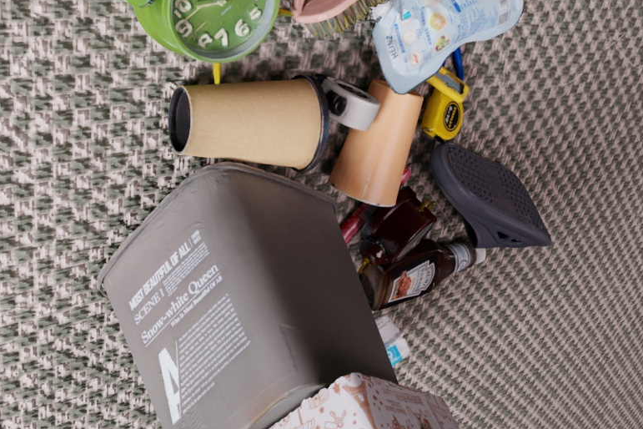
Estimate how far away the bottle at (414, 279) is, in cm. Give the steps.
Edges: (367, 299), (485, 249)
Actual span across the line of sight ≈ 16.8 cm
Apparent span = √((485 − 367)² + (299 − 249)²) = 128 px
Focal length ≈ 770 px
Depth = focal length × actual span / apparent span = 770 × 16.8 / 128 = 101.1 cm
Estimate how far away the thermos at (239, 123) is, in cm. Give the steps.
Edges: (168, 122), (329, 122)
Actual span across the line of sight ≈ 14.8 cm
Apparent span = 329 − 168 = 161 px
Depth = focal length × actual span / apparent span = 770 × 14.8 / 161 = 70.8 cm
